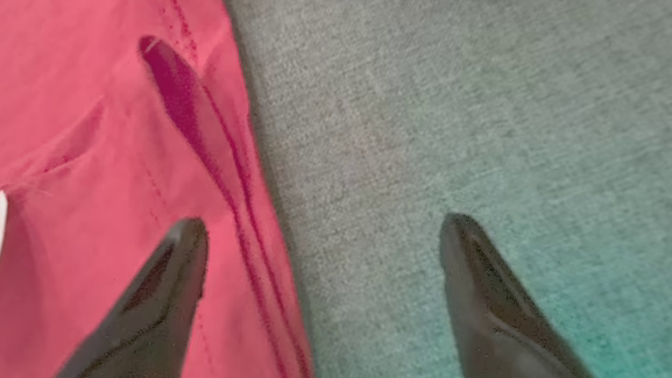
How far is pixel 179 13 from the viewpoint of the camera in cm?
14.5

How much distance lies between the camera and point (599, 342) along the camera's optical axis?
103mm

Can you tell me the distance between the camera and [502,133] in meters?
0.120

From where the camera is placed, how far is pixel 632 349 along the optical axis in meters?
0.101

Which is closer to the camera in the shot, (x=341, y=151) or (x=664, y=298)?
(x=664, y=298)

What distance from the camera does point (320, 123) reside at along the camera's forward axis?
13.1cm

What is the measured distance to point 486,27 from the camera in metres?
0.130

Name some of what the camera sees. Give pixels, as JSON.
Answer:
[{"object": "hem", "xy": [219, 211]}]

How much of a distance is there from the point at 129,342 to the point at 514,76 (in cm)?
9.3

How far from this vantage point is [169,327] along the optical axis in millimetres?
82

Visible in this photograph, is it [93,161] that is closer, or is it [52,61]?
[93,161]

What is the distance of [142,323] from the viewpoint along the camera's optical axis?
0.080 meters

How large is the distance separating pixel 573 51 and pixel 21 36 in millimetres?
155

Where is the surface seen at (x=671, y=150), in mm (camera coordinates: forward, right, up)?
(111, 64, 7)

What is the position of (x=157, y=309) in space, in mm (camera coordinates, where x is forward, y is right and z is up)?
(82, -26, -18)

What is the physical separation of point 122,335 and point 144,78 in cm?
6.5

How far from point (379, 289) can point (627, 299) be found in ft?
0.147

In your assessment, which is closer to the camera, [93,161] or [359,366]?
[359,366]
